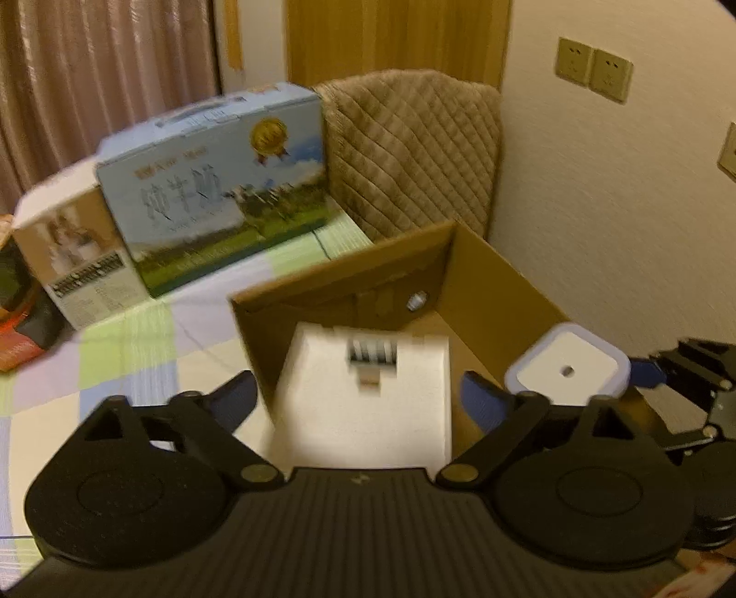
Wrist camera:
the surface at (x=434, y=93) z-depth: 0.537 meters
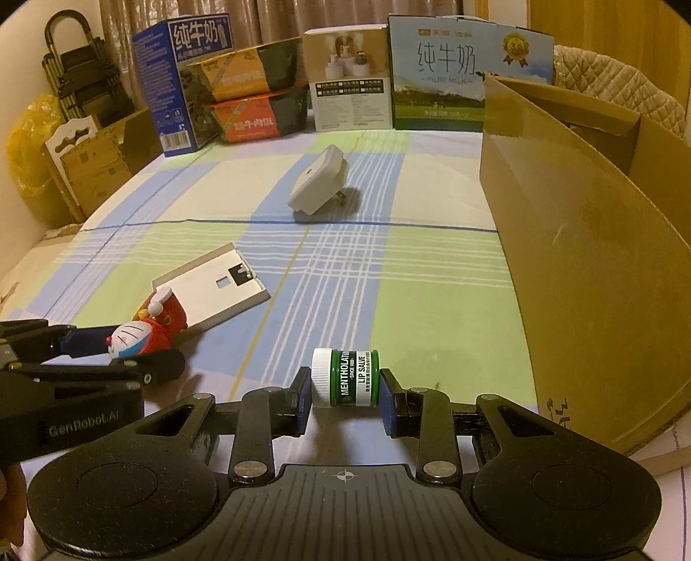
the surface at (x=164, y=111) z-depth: 0.459 meters
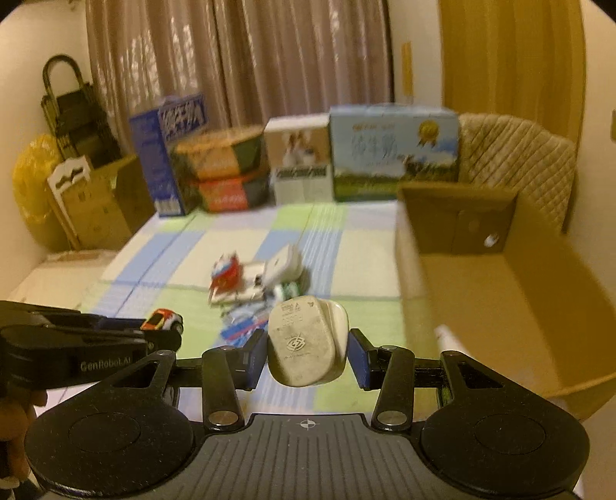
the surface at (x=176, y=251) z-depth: 0.548 meters
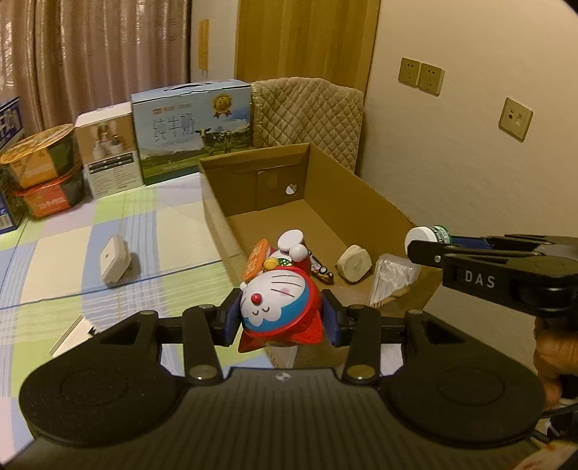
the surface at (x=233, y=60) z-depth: 0.645 meters
